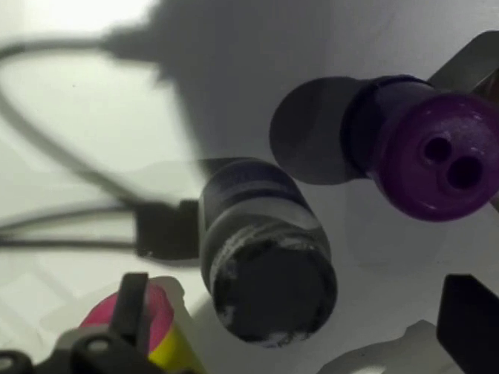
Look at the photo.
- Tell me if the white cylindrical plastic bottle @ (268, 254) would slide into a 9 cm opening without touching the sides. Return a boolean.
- True
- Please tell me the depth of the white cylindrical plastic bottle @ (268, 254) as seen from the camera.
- 16.6 cm.
